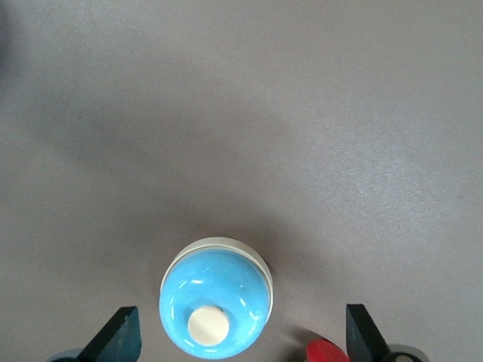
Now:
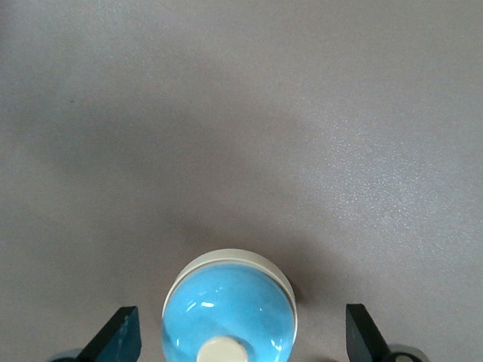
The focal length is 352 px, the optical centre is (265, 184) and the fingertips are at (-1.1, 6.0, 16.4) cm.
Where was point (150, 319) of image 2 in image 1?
[150, 292]
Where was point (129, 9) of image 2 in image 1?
[129, 22]
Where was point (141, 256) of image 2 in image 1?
[143, 241]
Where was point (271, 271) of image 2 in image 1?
[250, 255]
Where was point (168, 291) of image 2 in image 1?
[165, 272]
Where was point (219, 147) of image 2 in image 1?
[210, 147]
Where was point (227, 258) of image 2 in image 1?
[214, 244]
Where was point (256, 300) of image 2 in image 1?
[237, 278]
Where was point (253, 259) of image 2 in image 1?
[236, 245]
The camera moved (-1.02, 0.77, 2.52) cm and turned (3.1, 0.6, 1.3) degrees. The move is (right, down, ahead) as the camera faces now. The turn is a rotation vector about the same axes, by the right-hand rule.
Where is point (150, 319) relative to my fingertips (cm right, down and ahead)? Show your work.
Match in image 1: (150, 292)
Lens distortion: small
Without the rotation = (150, 292) rotated by (-3.1, -0.6, -1.3) degrees = (146, 316)
Parallax in x = 146 - 150 = -4 px, too small to triangulate
Estimated depth ~ 17.3 cm
Right of the camera = (x - centre x) * depth / focal length = (150 - 265) * 17.3 / 352 = -5.7 cm
Down from the camera = (y - centre y) * depth / focal length = (319 - 184) * 17.3 / 352 = 6.6 cm
Offset = (right, down, depth) - fingertips = (-5.7, 6.6, 17.3) - (-1.1, 6.0, 16.4) = (-4.6, 0.6, 0.9) cm
Between the fingers? maybe
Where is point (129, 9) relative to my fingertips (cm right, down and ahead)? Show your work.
Match in image 1: (129, 22)
Lens distortion: small
Without the rotation = (129, 22) rotated by (-3.1, -0.6, -1.3) degrees = (125, 47)
Parallax in y = 47 - 9 = 38 px
Pixels from centre = 47 - 184 = -137 px
Depth = (focal length * move down - pixels from centre * move ahead) / parallax = (352 * 0.77 - (-137) * 2.52) / 38 = (271.04 - (-345.24)) / 38 = 616.28 / 38 = 16.2 cm
Right of the camera ~ -6.4 cm
Down from the camera ~ -8.2 cm
Offset = (right, down, depth) - fingertips = (-6.4, -8.2, 16.2) - (-1.1, 6.0, 16.4) = (-5.3, -14.2, -0.2) cm
Between the fingers? no
